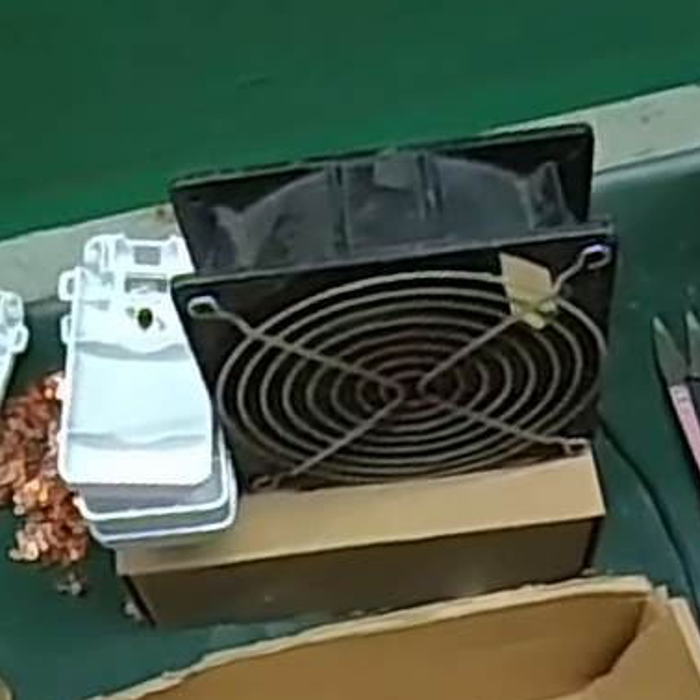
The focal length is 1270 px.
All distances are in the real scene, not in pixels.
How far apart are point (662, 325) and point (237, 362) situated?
0.729ft

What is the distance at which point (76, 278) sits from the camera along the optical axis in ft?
1.370

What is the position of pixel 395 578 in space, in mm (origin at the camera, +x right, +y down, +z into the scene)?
(16, 83, 457)

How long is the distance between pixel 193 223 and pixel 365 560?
151 mm

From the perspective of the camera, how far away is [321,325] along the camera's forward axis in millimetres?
354

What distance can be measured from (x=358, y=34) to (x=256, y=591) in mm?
458

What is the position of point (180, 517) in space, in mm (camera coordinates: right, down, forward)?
(-53, 52, 393)

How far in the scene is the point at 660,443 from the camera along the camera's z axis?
19.25 inches

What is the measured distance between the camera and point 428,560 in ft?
1.504

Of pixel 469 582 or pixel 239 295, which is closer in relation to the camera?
pixel 239 295

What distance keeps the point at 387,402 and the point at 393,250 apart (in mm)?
67

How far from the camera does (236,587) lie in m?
0.438

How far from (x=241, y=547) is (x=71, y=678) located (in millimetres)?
101

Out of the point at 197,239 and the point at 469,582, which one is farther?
the point at 469,582

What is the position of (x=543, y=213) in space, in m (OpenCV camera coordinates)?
(0.054, -0.038, 0.357)

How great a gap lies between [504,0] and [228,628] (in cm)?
48.6

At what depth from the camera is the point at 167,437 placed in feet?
1.276

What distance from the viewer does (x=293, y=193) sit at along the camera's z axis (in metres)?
0.356

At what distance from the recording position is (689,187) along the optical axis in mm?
552

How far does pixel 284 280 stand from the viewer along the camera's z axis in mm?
339
